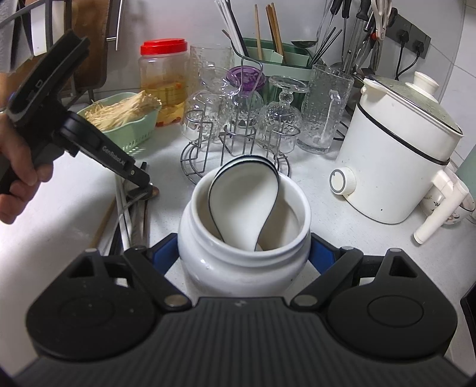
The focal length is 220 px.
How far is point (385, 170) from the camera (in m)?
0.233
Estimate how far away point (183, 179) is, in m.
0.299
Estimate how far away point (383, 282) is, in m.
0.056
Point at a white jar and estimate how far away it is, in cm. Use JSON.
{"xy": [220, 269], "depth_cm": 9.0}
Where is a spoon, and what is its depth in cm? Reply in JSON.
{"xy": [243, 190], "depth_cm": 12.4}
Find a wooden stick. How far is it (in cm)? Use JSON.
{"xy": [256, 19], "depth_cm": 33.6}
